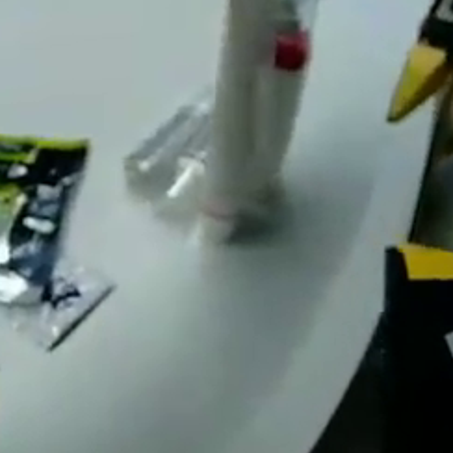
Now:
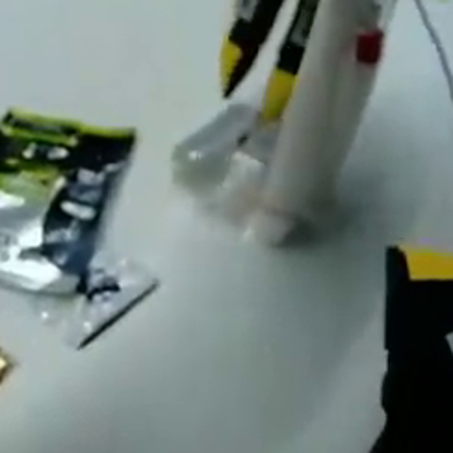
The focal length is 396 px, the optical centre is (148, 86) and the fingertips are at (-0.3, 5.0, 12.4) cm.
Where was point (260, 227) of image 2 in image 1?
[208, 227]
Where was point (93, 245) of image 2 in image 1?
[54, 256]
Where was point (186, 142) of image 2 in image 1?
[136, 152]
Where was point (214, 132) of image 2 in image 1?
[163, 140]
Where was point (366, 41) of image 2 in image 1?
[286, 50]
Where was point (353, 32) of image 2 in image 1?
[271, 41]
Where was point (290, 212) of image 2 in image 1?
[230, 212]
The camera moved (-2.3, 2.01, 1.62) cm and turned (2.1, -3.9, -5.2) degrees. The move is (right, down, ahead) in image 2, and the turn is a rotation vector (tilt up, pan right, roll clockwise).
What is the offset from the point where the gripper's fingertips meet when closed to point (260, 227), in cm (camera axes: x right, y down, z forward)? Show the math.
Same point in image 1: (208, 227)
Lens distortion: too large to triangulate
Estimated depth ≈ 23.2 cm
Right of the camera ≈ 7.1 cm
Down from the camera ≈ 8.9 cm
Offset = (right, down, depth) − fingertips = (7.1, 8.9, 23.2) − (-0.3, 5.0, 12.4) = (7.4, 3.9, 10.8) cm
Would the fingertips close on that exact spot? no
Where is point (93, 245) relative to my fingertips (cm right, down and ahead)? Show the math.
Same point in image 1: (54, 256)
Lens distortion: too large to triangulate
Estimated depth ≈ 22.3 cm
Right of the camera ≈ -3.3 cm
Down from the camera ≈ 9.6 cm
Offset = (right, down, depth) − fingertips = (-3.3, 9.6, 22.3) − (-0.3, 5.0, 12.4) = (-3.0, 4.6, 9.9) cm
Would the fingertips close on that exact spot? no
